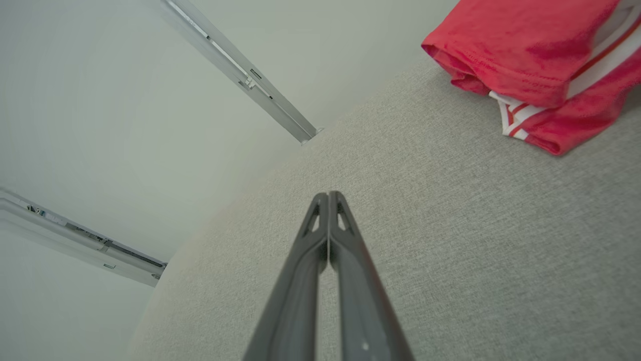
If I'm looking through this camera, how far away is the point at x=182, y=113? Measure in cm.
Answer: about 78 cm
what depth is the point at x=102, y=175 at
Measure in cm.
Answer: about 91 cm
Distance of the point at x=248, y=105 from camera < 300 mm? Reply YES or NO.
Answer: NO
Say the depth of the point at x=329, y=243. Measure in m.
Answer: about 0.08 m
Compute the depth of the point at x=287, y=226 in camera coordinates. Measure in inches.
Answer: about 13 in
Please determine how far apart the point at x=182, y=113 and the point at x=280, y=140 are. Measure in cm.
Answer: about 32 cm
